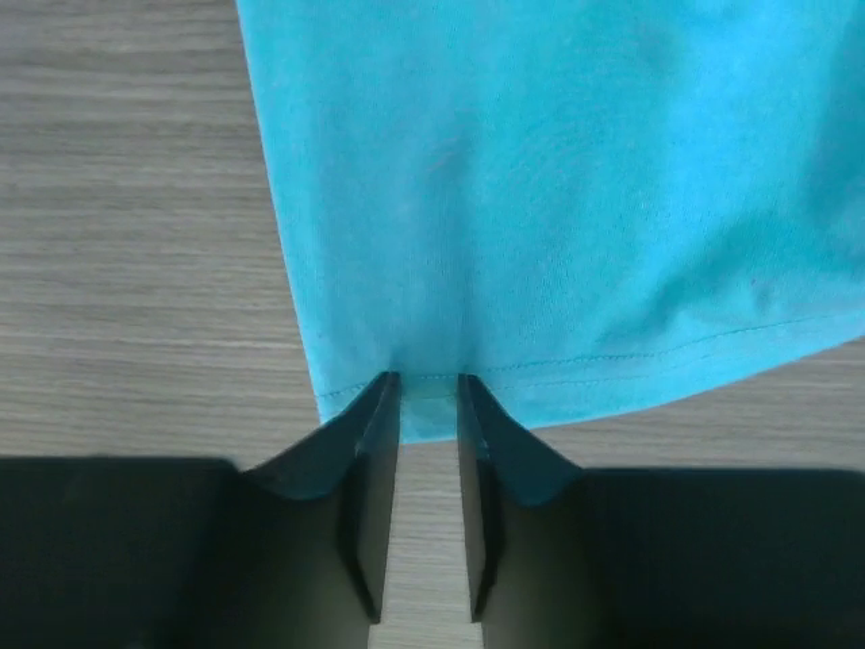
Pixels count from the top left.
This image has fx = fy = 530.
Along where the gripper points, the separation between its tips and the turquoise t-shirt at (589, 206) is 2.2 cm.
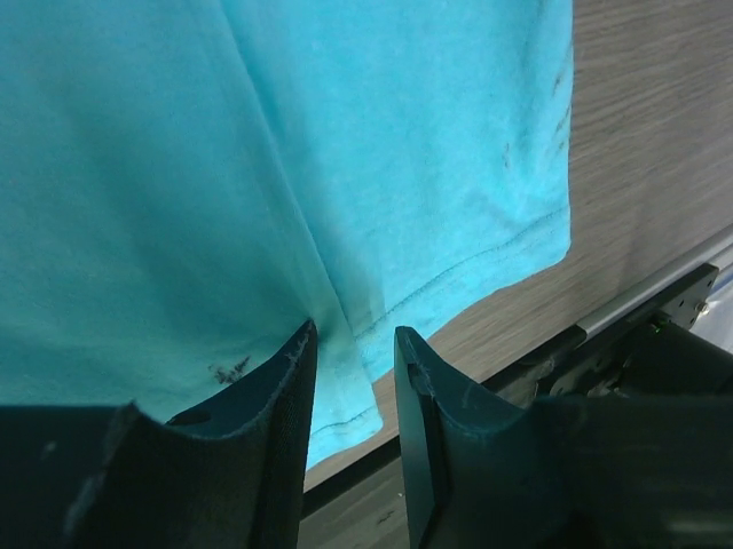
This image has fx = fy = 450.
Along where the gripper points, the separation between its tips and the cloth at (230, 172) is 1.0 cm.
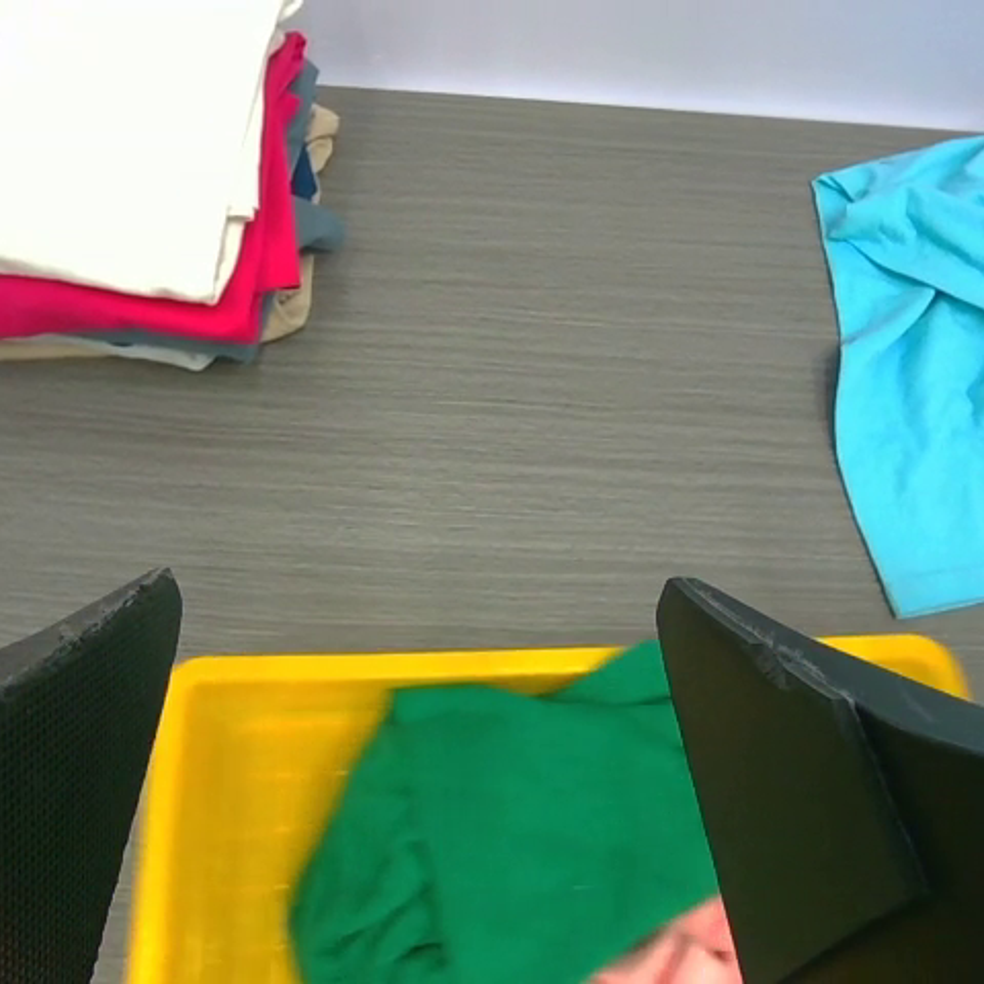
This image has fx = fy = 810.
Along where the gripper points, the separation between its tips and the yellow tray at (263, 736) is 8.5 cm.
